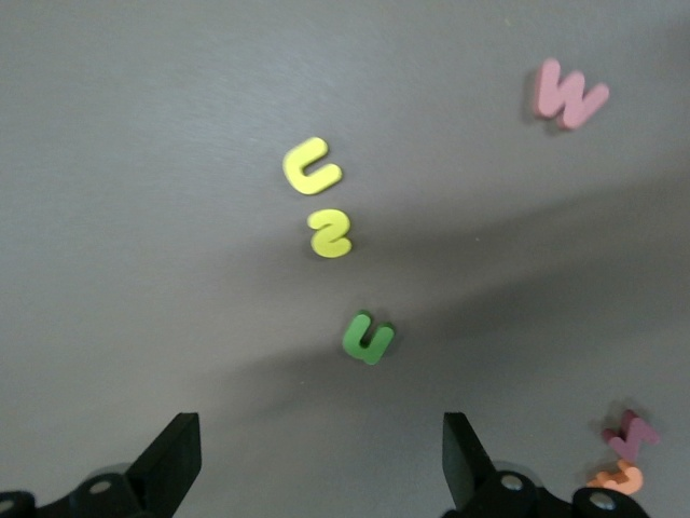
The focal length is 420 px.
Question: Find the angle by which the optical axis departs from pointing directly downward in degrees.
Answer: 11

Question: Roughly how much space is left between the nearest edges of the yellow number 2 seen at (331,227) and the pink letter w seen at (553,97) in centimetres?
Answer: 10

